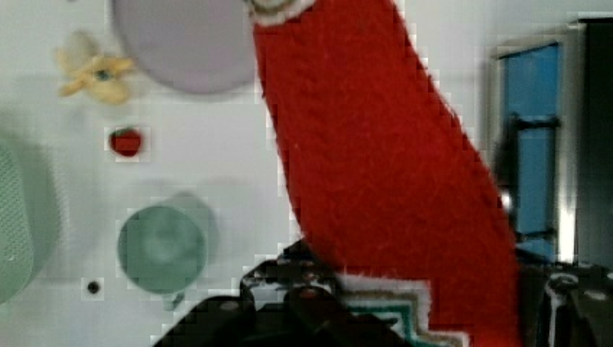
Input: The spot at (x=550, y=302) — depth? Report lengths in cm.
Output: 11.9
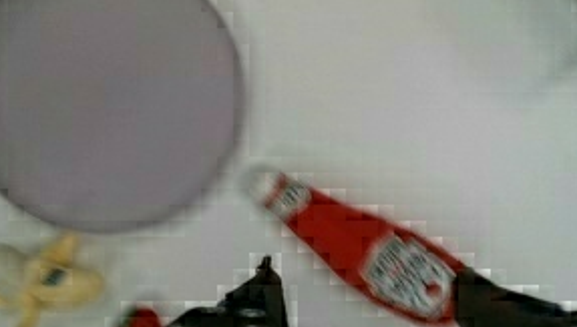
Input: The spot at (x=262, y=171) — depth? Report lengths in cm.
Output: 57.2
